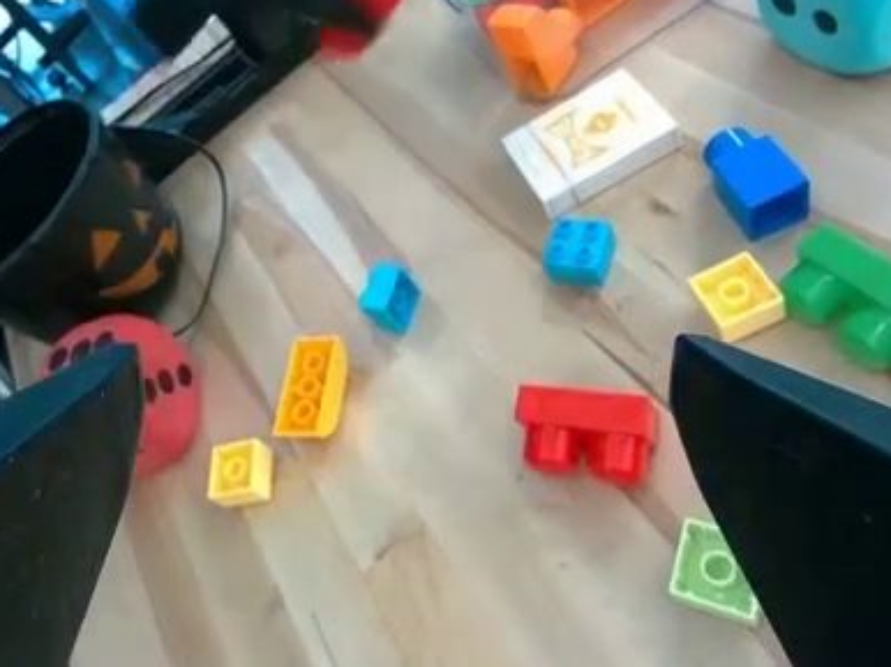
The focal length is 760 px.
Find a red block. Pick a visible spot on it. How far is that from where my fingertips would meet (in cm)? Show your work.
Where the fingertips would meet: pixel (427, 381), depth ~ 10.9 cm
Red block: pixel (585, 423), depth ~ 35.6 cm
Ahead = object depth - fingertip depth = 35.6 - 10.9 = 24.7 cm
Right of the fingertips ~ 9.9 cm
Down from the fingertips ~ 6.2 cm
Distance = sqrt(ahead**2 + right**2 + down**2) = sqrt(24.7**2 + 9.9**2 + 6.2**2) = 27.3 cm
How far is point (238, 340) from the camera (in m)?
0.537
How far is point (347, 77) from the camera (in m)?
0.655
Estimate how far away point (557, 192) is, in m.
0.454
